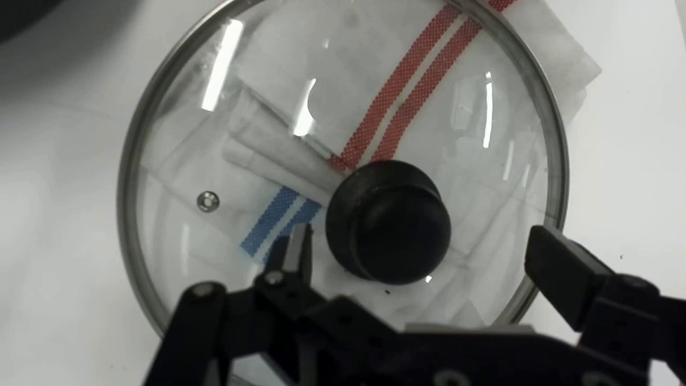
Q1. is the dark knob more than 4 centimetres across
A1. Yes.

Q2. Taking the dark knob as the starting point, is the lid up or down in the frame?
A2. Up.

